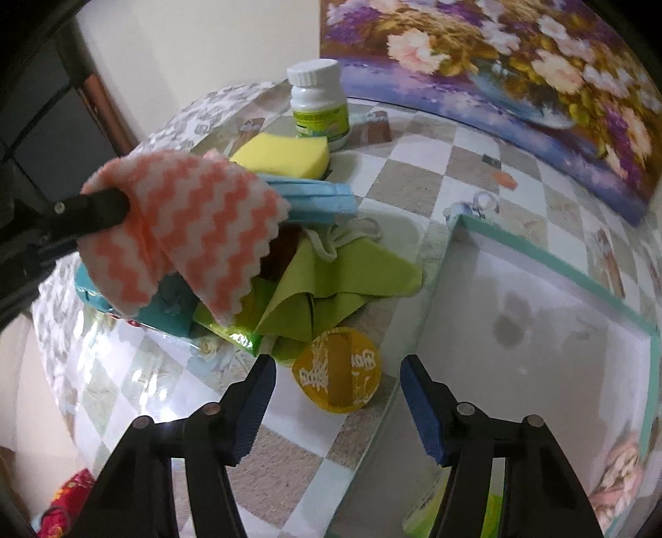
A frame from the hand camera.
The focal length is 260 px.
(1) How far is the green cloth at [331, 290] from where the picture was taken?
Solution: 17.0 centimeters
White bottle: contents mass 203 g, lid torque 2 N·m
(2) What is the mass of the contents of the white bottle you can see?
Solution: The contents of the white bottle have a mass of 203 g.
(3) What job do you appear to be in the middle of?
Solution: I seem to be sorting items from a pile on the table into a box.
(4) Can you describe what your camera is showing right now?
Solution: A checkered tabletop holds a pile of cloths and small household items beside a shallow teal-edged box, with robot grippers in view and a floral painting behind.
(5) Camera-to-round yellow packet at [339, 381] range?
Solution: 14.2 centimeters
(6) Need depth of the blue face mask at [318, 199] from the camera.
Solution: 14.7 centimeters
